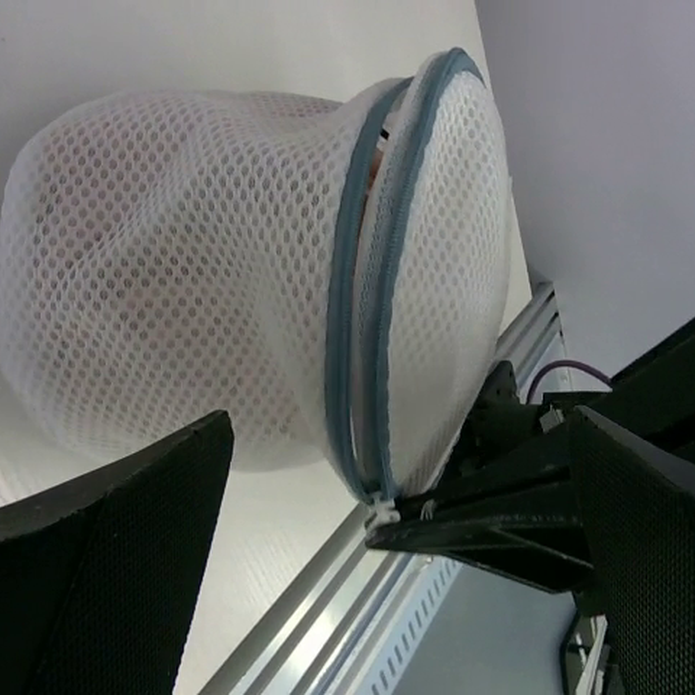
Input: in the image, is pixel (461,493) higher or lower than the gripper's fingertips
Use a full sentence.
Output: In the image, pixel (461,493) appears lower than the gripper's fingertips.
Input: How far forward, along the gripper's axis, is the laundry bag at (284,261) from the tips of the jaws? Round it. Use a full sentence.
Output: In the pointing direction, the distance still to close between the jaws and the laundry bag at (284,261) is 4cm.
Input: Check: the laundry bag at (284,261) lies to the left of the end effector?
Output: yes
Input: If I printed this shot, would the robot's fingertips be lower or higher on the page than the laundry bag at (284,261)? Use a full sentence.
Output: In the shot, the robot's fingertips appear lower than the laundry bag at (284,261).
